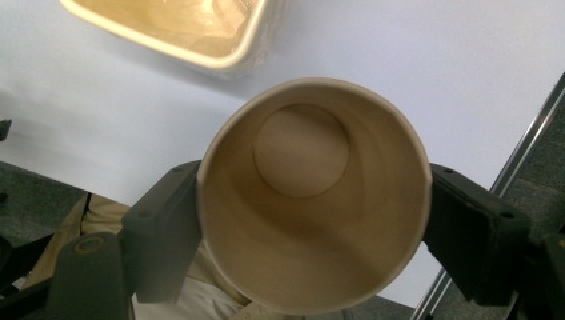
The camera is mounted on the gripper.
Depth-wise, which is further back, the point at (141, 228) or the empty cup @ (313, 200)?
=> empty cup @ (313, 200)
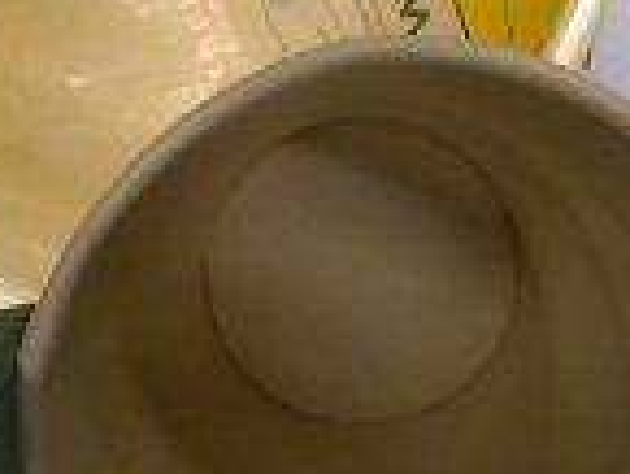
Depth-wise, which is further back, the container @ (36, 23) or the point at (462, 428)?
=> container @ (36, 23)
